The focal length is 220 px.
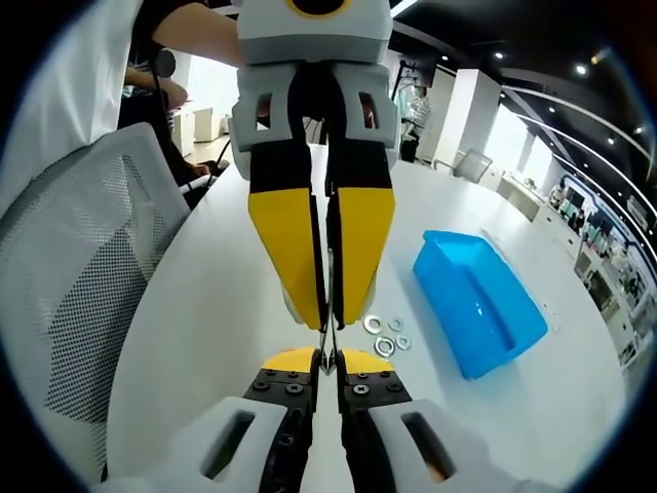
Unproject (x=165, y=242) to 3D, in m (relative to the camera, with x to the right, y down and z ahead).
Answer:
(-0.213, -0.011, 0.223)

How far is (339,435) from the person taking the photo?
106mm

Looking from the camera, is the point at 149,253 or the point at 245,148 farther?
the point at 149,253

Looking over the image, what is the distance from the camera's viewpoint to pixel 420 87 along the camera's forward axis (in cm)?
137.6

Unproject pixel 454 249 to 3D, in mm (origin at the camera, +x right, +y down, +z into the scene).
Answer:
(163, -3, 252)

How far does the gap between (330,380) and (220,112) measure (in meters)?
4.72

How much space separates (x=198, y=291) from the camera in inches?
6.87

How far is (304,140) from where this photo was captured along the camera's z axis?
7.5cm

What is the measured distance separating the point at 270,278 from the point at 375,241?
0.514 ft

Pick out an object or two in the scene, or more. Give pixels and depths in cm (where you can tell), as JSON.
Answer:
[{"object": "table", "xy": [205, 339], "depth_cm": 14.2}, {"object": "blue container", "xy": [478, 297]}, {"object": "tweezers", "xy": [329, 343]}]

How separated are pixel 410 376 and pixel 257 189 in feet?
0.57

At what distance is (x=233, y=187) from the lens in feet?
1.12

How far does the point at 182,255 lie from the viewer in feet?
0.66

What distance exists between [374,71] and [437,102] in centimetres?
483.3

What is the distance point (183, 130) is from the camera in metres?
2.27

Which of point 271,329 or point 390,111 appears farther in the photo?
point 271,329

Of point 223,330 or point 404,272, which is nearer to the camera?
point 223,330

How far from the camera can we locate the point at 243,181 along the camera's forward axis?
36.8 centimetres
